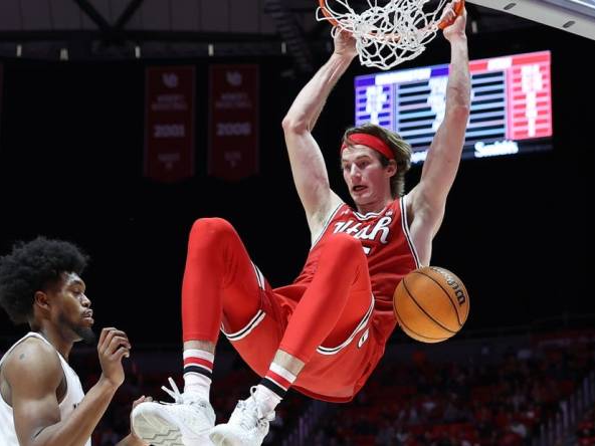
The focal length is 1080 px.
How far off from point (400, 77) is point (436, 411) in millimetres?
5383

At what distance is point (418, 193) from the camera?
5.36 meters

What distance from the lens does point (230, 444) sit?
399 centimetres

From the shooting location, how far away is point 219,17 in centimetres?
1758

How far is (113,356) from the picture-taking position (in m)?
4.33

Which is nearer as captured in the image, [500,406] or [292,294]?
[292,294]

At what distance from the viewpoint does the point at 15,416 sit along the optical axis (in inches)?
169

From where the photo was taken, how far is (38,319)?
4.74 metres

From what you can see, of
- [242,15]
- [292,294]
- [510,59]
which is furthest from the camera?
[242,15]

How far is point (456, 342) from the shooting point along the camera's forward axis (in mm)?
18540

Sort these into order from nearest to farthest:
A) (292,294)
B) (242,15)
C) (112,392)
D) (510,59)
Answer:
(112,392) < (292,294) < (510,59) < (242,15)

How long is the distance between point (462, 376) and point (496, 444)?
250cm

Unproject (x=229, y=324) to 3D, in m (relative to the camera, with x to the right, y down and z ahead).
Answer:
(-0.30, 0.46, 4.82)

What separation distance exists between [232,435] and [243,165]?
40.6ft

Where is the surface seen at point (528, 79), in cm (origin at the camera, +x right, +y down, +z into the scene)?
(299, -186, 1407)

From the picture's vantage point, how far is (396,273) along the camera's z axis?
5269 mm

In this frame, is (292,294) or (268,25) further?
(268,25)

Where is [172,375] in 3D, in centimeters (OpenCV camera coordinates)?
(-228, 278, 1969)

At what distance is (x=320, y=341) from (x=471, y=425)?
39.0 feet

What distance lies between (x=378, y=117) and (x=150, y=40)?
17.6ft

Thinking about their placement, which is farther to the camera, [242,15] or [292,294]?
[242,15]

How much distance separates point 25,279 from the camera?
4.76 metres

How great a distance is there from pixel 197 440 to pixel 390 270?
62.6 inches
